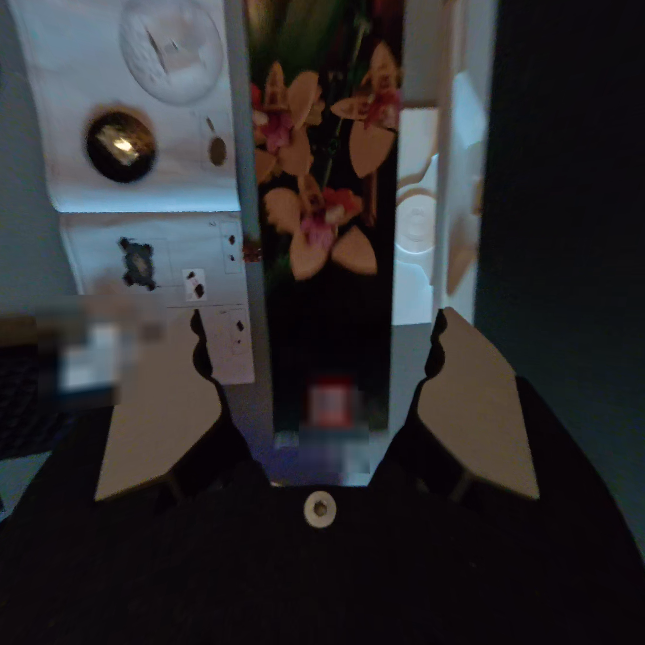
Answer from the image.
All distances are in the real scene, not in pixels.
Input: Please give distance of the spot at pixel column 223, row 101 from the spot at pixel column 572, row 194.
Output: Close to 30.2 cm.
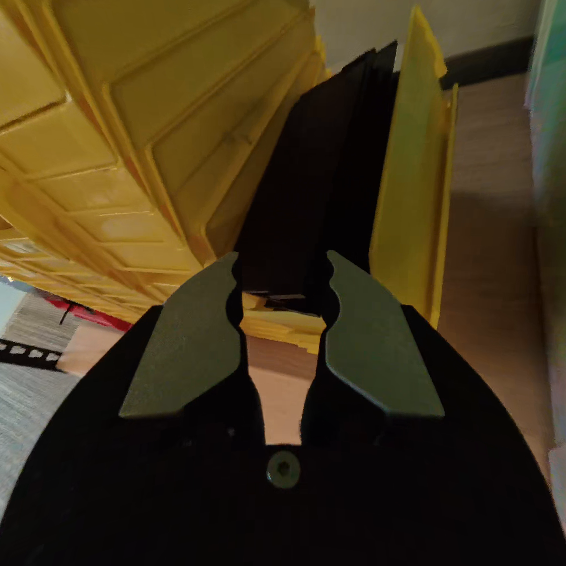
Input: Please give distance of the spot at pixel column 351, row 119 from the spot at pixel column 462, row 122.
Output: Close to 37.8 cm.
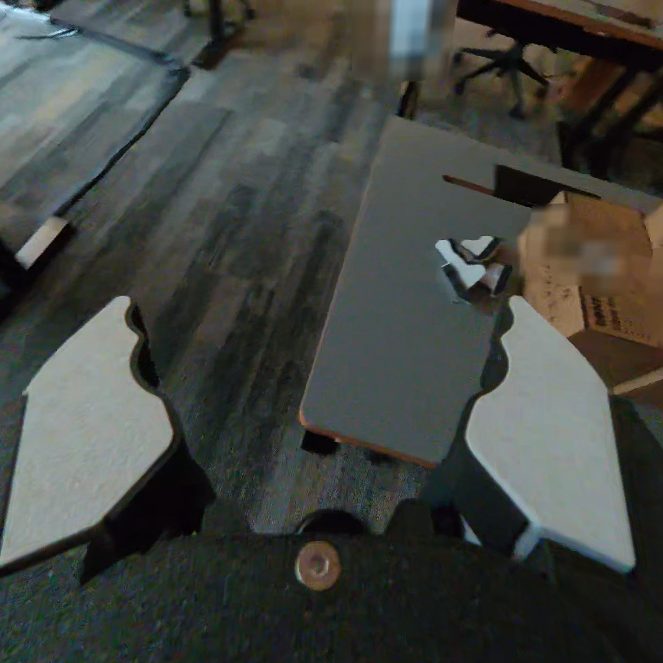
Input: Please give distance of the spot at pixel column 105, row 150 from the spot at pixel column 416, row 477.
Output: Close to 191.9 cm.
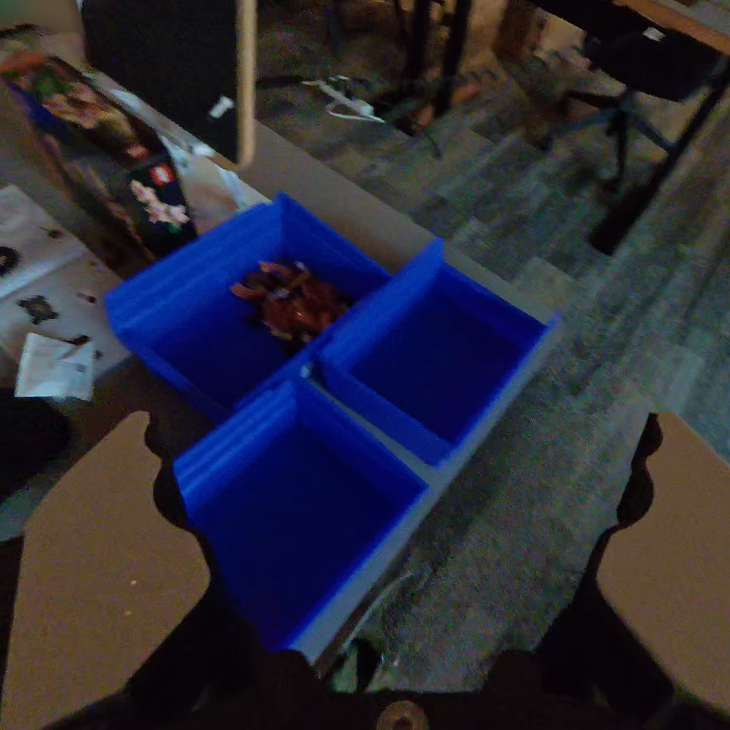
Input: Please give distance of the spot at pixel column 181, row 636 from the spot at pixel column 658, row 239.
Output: Close to 237.1 cm.
